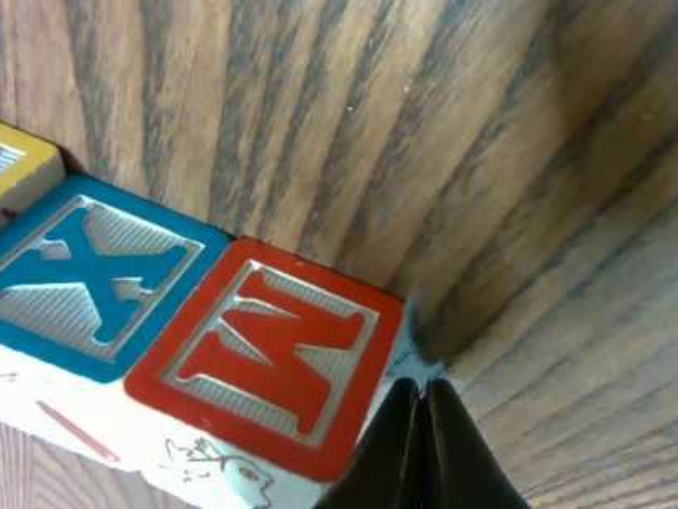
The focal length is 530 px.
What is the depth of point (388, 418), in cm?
7.6
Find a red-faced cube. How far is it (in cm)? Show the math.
Location: (261, 367)
Edges: (155, 342), (361, 426)
Size in the image = √((361 - 155)² + (426 - 342)²) = 222 px
True size ≈ 3.1 cm
Depth = focal length · true size / size in the image = 530 · 3.1 / 222 = 7.4 cm
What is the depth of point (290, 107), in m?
0.07
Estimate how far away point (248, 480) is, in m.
0.07
